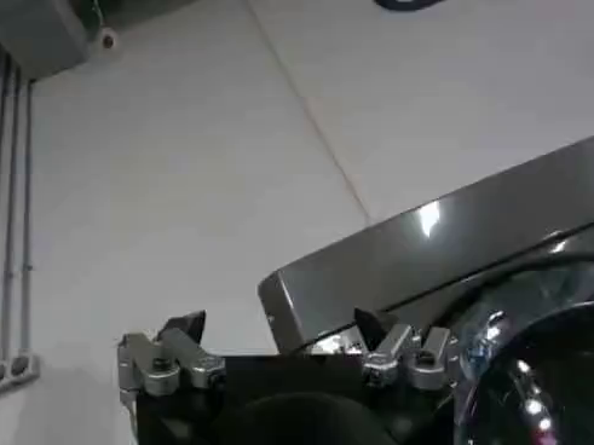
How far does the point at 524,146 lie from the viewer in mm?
1424

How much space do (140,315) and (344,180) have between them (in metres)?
0.839

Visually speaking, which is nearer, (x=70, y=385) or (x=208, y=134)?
(x=70, y=385)

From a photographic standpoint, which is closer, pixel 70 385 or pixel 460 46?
pixel 70 385

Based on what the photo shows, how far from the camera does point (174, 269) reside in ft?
4.438

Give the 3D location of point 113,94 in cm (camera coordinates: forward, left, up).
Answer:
(191.0, 91.7, 63.6)

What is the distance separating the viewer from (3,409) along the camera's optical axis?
3.834 ft

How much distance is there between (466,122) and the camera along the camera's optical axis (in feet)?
4.980

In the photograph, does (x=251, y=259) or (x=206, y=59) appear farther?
(x=206, y=59)

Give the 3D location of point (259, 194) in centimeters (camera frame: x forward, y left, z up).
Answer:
(147.1, 14.1, 10.5)

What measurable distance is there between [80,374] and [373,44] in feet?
5.741

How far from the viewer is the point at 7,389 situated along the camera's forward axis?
3.927 feet

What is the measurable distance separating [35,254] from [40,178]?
1.332ft

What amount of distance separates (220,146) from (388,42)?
888mm

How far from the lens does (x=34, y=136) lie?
1.837 m

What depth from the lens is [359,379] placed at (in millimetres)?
287

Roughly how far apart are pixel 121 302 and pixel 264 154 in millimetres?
762

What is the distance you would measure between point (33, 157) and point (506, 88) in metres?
2.040

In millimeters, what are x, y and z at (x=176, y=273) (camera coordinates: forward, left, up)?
(1340, 417, -177)

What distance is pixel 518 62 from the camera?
5.383 feet

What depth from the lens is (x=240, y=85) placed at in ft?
5.907
